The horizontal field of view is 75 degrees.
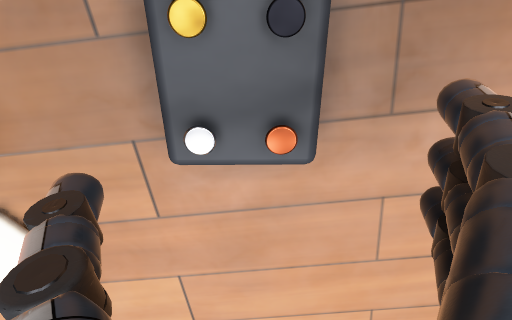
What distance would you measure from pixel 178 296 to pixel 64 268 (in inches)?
12.09

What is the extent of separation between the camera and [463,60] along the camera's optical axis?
235mm

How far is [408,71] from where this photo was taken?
0.785 ft

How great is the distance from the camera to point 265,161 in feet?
0.721

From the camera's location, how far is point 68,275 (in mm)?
84

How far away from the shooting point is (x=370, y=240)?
32.3 centimetres

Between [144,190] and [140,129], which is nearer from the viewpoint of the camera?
[140,129]

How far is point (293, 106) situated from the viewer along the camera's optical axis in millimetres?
200

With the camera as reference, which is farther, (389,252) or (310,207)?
(389,252)

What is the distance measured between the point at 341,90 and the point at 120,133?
0.174 m

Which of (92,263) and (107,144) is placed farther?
(107,144)

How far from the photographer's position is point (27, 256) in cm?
9.4

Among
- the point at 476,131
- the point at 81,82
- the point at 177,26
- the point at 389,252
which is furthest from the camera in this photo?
the point at 389,252

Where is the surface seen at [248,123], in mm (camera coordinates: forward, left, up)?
(205, 5, 23)

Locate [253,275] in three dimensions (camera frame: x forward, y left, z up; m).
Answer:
(0.348, 0.003, -0.121)

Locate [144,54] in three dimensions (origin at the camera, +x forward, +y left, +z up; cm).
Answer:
(23.3, 7.8, 7.4)

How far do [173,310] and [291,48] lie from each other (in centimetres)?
32.3

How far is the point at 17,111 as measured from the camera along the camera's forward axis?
254 millimetres

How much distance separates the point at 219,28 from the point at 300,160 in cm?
9.5

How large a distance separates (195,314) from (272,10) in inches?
13.39

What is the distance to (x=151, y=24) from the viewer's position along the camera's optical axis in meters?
0.177

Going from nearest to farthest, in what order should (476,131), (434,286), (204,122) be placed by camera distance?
(476,131) < (204,122) < (434,286)

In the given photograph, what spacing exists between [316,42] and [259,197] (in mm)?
154
